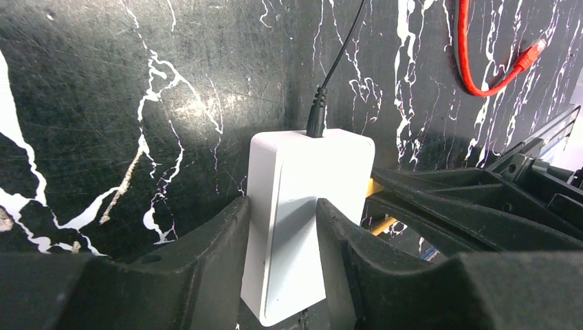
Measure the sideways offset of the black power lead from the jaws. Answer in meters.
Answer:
Right 0.016m.
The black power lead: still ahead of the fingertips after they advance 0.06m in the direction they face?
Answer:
Nope.
